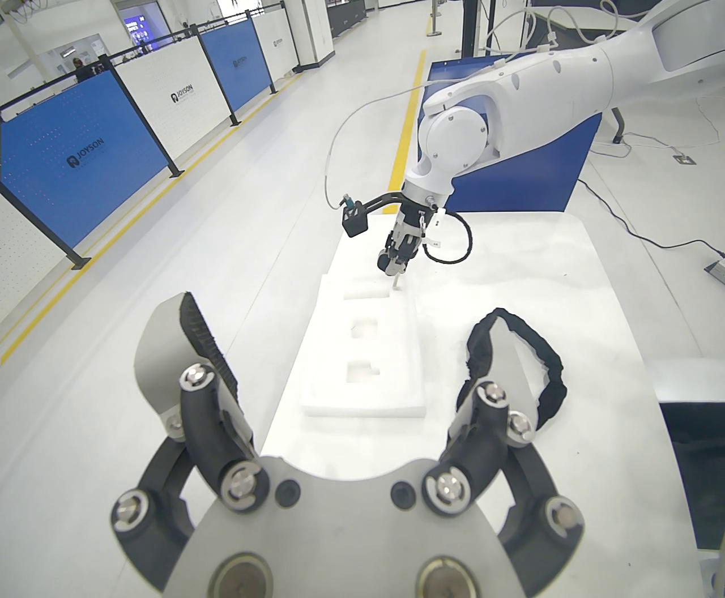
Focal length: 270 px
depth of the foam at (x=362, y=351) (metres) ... 0.49
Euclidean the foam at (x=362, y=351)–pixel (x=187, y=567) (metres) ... 0.44
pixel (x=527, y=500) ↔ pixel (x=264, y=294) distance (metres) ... 1.56
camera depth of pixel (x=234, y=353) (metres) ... 1.33
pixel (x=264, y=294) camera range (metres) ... 1.54
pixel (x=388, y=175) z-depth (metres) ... 2.10
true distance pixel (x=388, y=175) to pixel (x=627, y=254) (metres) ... 1.56
